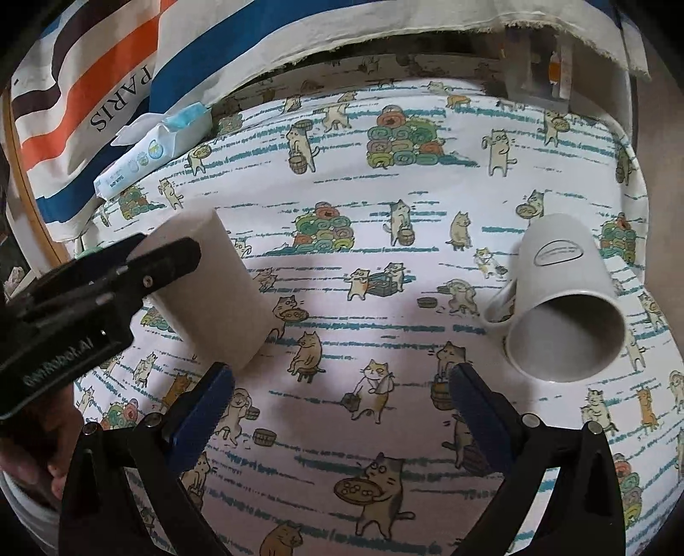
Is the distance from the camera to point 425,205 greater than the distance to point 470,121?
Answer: Yep
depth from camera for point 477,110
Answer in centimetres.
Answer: 18 centimetres
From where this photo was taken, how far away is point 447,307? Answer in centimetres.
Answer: 20 centimetres
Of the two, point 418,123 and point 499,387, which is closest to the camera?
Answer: Point 499,387
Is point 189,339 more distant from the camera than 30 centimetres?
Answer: Nope
